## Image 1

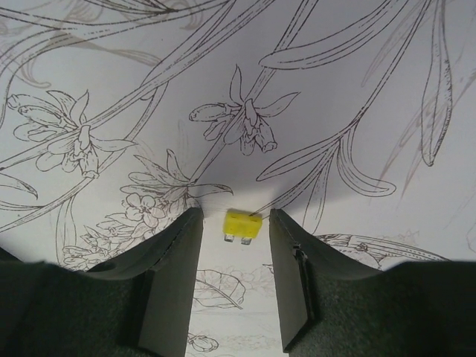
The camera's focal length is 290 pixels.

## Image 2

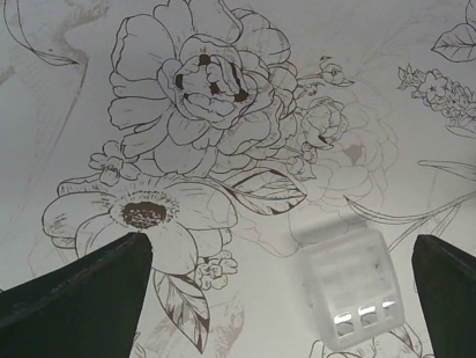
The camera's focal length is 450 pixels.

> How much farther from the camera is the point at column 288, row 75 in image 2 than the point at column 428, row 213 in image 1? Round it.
5in
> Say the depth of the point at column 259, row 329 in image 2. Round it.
approx. 10in
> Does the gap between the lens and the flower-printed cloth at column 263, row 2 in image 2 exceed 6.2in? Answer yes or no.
yes
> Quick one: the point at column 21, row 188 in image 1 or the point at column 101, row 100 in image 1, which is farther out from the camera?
the point at column 21, row 188 in image 1
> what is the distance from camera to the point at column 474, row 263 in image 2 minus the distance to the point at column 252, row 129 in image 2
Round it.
approx. -6in
